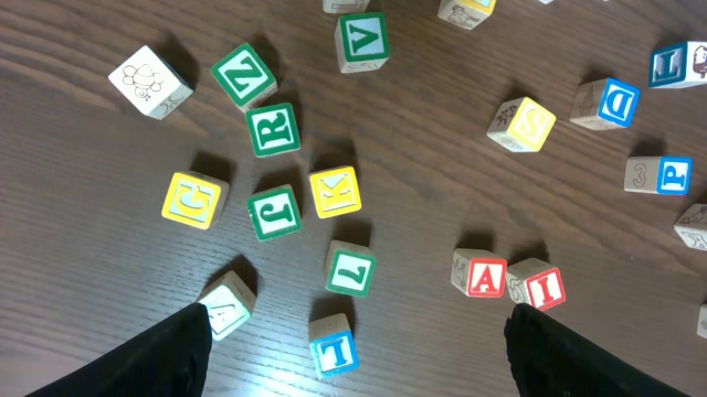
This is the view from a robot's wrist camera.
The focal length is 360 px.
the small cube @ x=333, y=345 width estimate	3cm
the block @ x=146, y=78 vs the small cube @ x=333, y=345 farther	the small cube
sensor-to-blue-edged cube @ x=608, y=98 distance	26cm
